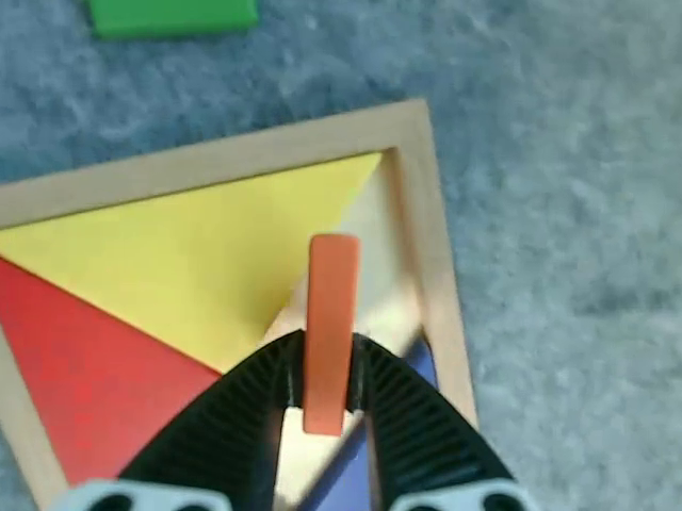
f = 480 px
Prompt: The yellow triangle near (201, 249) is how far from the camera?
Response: around 11.6cm

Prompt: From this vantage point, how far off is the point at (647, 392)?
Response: around 15.7cm

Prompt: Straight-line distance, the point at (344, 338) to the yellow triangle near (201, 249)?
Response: around 4.2cm

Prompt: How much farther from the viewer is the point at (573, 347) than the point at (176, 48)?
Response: around 3.5cm

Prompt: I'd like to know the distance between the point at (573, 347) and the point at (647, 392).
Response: around 3.3cm

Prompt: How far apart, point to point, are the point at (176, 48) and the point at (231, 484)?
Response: around 9.6cm

